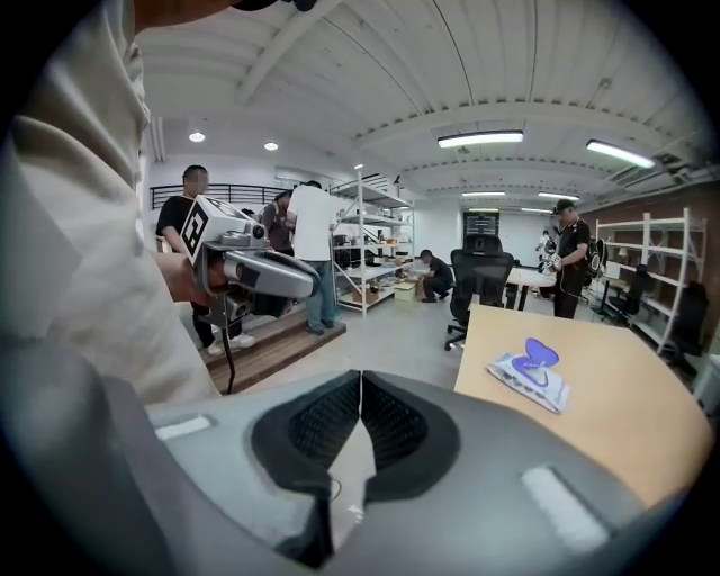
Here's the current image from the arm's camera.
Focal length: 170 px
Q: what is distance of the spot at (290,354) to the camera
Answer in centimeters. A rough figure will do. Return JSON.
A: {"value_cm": 154}
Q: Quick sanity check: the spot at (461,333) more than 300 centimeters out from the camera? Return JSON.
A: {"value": false}
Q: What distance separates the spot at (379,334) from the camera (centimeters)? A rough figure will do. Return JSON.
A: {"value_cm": 208}
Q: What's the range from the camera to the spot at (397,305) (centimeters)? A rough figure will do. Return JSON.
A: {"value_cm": 296}
